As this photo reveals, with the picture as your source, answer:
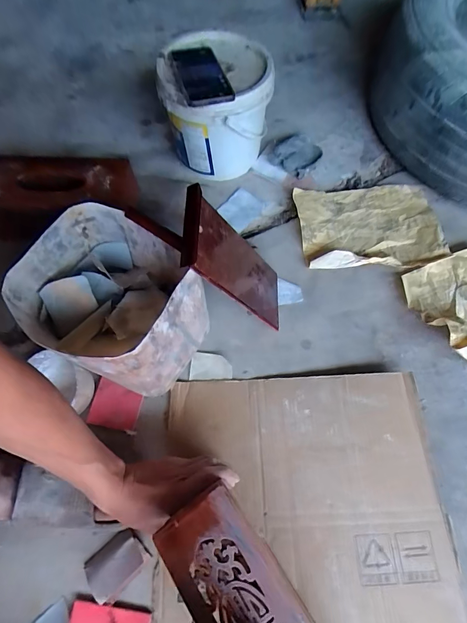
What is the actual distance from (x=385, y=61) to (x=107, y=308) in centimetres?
74.3

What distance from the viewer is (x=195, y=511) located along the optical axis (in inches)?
15.17

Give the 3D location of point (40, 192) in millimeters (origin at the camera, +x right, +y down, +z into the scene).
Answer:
(-326, -201, 594)

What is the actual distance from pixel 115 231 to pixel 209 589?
0.465 metres

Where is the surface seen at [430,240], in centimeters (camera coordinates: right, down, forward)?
(36.5, -13.2, 64.9)

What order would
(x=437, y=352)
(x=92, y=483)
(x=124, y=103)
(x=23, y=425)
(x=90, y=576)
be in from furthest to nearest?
1. (x=124, y=103)
2. (x=437, y=352)
3. (x=90, y=576)
4. (x=92, y=483)
5. (x=23, y=425)

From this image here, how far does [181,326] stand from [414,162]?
56.1cm

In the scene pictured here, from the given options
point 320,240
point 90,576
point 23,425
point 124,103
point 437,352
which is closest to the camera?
point 23,425

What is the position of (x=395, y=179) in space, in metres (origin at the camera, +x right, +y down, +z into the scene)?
(0.332, -0.271, 0.721)

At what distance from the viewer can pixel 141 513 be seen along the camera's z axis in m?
0.417

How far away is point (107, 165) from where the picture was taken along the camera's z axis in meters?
0.615

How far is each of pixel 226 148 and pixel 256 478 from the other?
57.1cm

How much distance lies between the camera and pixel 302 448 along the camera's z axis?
51.8 centimetres

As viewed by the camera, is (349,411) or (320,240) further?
(320,240)

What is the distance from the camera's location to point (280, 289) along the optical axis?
2.057 feet

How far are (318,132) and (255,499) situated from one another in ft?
2.393

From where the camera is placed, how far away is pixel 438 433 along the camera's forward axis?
532 millimetres

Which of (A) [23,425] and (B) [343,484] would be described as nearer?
(A) [23,425]

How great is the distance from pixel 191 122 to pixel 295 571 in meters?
0.694

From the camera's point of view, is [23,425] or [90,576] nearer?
[23,425]

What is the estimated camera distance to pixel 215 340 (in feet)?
2.002

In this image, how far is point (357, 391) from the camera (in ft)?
1.780

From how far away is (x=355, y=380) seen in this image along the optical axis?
0.549m
